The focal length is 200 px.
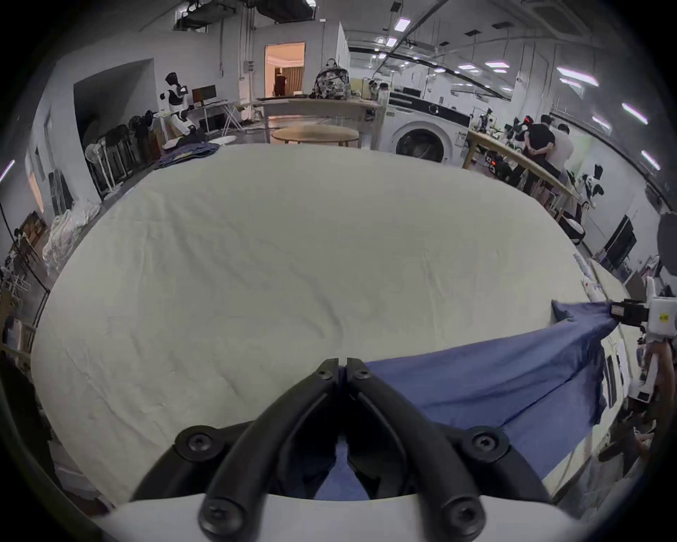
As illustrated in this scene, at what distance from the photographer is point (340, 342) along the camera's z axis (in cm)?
23.5

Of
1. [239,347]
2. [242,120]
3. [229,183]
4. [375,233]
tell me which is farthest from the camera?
[242,120]

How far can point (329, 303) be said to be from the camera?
10.52 inches

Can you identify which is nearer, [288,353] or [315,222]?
[288,353]

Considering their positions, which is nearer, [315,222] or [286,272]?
[286,272]

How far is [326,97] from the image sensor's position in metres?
1.071

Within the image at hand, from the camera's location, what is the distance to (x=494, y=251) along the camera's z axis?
0.382m

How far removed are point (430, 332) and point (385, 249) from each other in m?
0.160

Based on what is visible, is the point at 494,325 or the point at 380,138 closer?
the point at 494,325

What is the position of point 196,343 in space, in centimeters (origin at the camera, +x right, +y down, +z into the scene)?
(-18.2, 9.2, 20.4)

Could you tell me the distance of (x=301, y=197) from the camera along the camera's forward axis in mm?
426

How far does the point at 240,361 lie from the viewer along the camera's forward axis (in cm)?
20.4

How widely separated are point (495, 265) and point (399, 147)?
1174 millimetres

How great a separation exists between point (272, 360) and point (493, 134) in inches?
285.69

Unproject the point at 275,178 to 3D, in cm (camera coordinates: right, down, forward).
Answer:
(-16.9, -24.7, 48.2)

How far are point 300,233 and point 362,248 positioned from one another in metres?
0.111

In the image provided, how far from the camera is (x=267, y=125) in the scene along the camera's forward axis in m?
1.287

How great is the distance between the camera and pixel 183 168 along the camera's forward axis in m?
0.533

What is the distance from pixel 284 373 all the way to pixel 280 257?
176 millimetres

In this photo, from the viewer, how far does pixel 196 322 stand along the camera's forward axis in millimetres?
221

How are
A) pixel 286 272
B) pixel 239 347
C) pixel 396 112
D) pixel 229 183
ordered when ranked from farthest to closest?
pixel 396 112 > pixel 229 183 > pixel 286 272 > pixel 239 347

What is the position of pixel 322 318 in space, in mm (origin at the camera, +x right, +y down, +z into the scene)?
(-20, 60, 252)

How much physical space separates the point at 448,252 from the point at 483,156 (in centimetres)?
622.2
